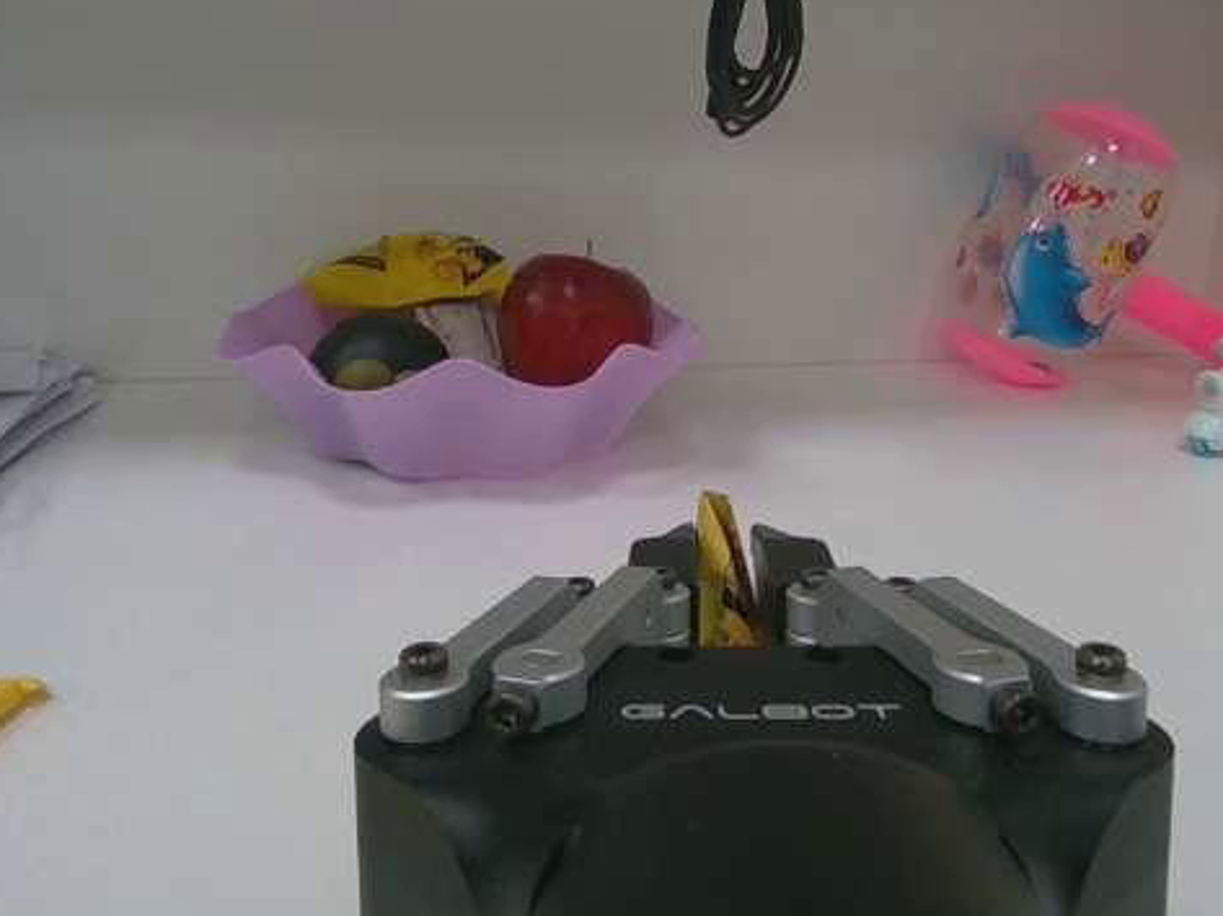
1. What would the small yellow packet at column 420, row 267 measure tip to tip? A rough figure will do.
About 93 mm.
2. Distance of the small yellow packet at column 420, row 267 relative to the purple fruit bowl at column 461, row 420? A rough figure will do.
Close to 108 mm.
